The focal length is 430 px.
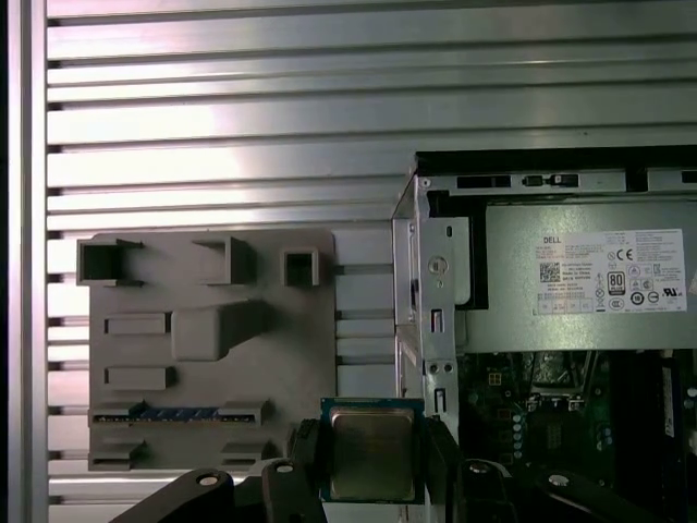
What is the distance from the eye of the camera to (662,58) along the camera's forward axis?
1.256 ft

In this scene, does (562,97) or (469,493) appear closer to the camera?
(469,493)

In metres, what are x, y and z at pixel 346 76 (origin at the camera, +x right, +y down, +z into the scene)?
(-0.002, -0.173, 0.391)

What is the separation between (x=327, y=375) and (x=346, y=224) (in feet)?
0.437

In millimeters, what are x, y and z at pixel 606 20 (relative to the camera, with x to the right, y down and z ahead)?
(233, -223, 385)

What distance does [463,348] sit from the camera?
221 mm

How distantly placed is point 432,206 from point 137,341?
297 mm

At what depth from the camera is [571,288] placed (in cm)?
22.1

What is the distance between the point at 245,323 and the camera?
312 millimetres

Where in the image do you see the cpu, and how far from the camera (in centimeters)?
(371, 455), 14.8 centimeters

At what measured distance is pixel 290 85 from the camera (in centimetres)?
39.2

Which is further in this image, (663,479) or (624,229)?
(663,479)

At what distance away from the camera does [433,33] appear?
1.277 feet

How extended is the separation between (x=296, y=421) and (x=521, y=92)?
1.161 feet

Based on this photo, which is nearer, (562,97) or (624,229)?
(624,229)

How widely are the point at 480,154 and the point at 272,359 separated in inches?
9.87

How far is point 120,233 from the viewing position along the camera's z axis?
1.264 feet

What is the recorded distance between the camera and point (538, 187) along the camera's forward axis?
8.42 inches
